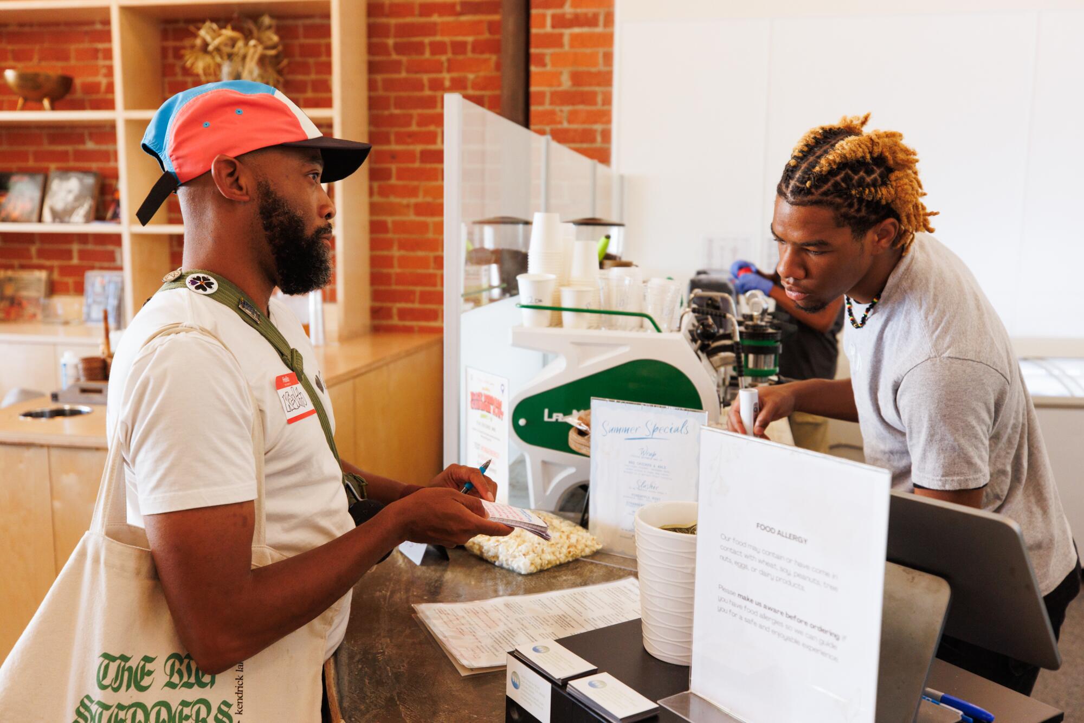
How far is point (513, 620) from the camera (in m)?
1.234
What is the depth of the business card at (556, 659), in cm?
92.7
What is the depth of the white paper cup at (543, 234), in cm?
213.1
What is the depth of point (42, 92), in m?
4.023
